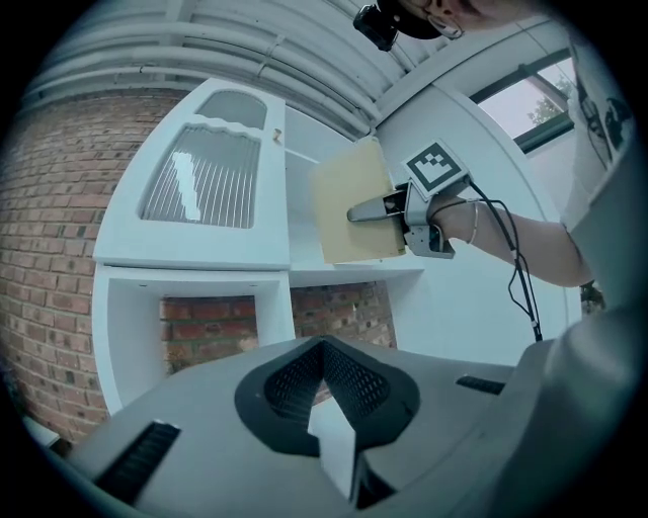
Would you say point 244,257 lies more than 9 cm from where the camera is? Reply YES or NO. YES.
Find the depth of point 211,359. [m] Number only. 0.343
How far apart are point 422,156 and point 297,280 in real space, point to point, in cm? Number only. 35.1
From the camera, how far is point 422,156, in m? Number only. 0.156
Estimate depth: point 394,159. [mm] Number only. 1145
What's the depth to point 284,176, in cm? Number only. 29.2
